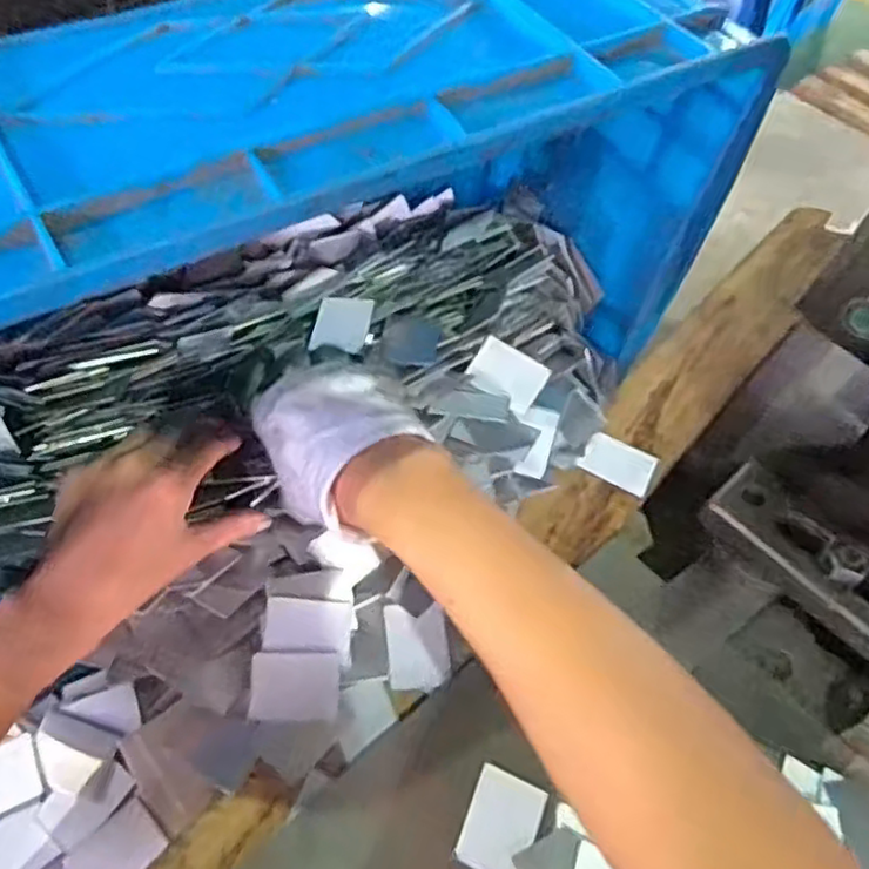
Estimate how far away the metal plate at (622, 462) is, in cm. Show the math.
Opposite edges: (585, 447), (654, 482)
True span ≈ 5.1 cm
Span in pixels = √((654 - 585)² + (482 - 447)²) = 77 px
Focal length ≈ 810 px
Depth = focal length · true span / span in pixels = 810 · 5.1 / 77 = 53.6 cm
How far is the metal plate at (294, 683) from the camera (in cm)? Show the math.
Opposite edges: (250, 687), (340, 687)
True span ≈ 4.9 cm
Span in pixels = 340 - 250 = 90 px
Depth = focal length · true span / span in pixels = 810 · 4.9 / 90 = 44.1 cm
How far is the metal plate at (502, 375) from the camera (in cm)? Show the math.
Opposite edges: (474, 356), (538, 396)
True span ≈ 4.8 cm
Span in pixels = √((538 - 474)² + (396 - 356)²) = 75 px
Depth = focal length · true span / span in pixels = 810 · 4.8 / 75 = 51.8 cm
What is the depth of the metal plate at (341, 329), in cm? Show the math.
Opposite edges: (310, 337), (370, 336)
True span ≈ 3.8 cm
Span in pixels = √((370 - 310)² + (337 - 336)²) = 60 px
Depth = focal length · true span / span in pixels = 810 · 3.8 / 60 = 51.3 cm
